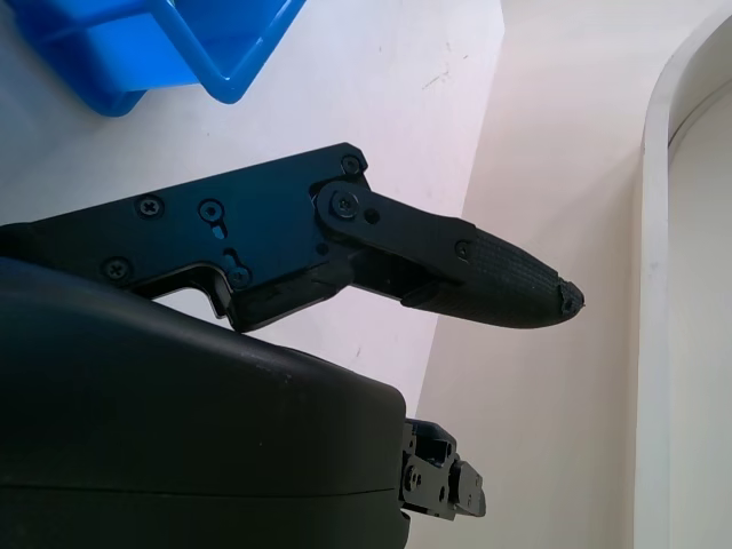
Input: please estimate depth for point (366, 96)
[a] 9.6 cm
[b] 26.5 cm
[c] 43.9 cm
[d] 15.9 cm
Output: [c]
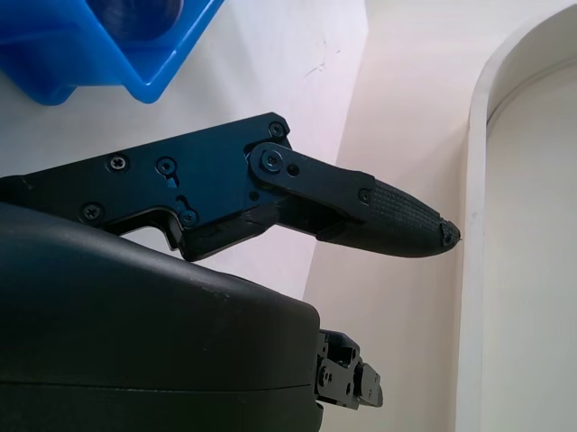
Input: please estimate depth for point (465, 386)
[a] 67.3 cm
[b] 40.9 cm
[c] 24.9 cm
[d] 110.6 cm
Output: [a]
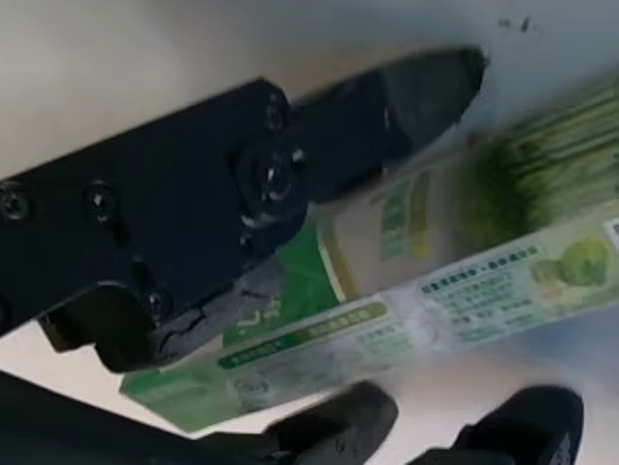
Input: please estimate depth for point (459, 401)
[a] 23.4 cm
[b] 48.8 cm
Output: [a]
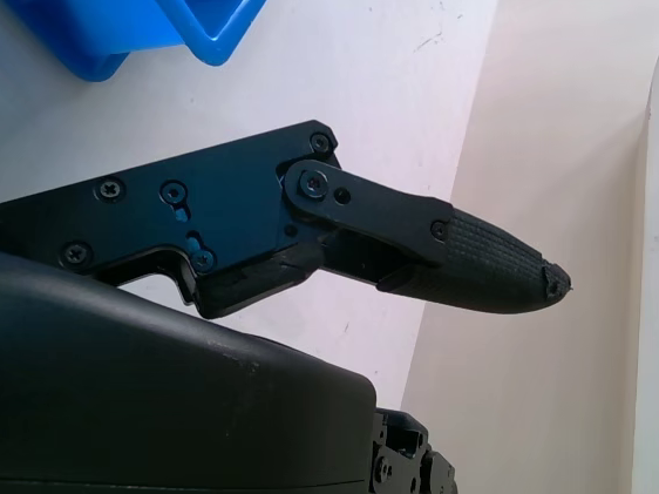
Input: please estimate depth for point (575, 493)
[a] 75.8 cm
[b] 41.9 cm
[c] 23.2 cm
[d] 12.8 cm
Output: [a]
